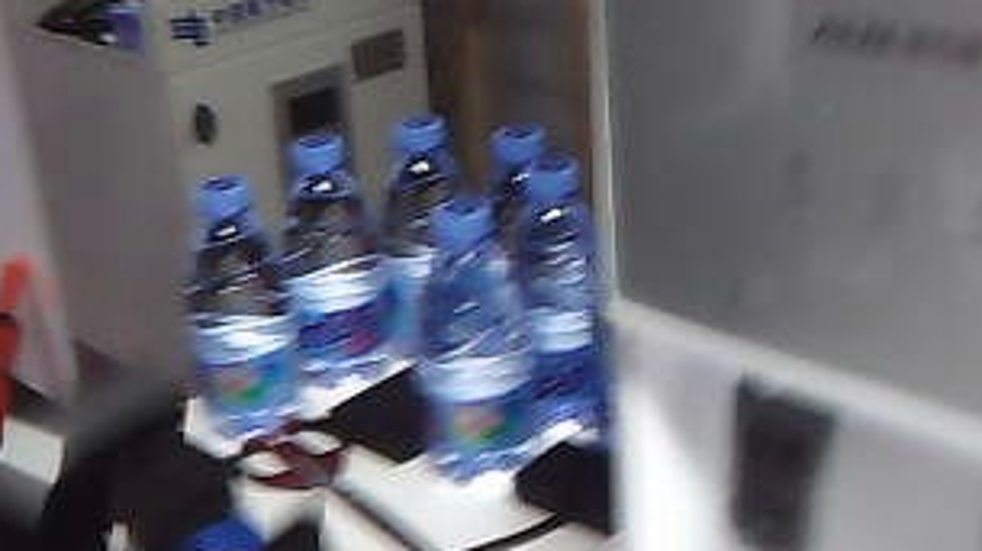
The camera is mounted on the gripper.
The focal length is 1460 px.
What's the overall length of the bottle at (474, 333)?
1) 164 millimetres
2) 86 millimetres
1)
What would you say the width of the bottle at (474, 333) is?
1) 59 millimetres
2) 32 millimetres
1)
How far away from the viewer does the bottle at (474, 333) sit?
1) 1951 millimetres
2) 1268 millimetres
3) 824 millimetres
3)
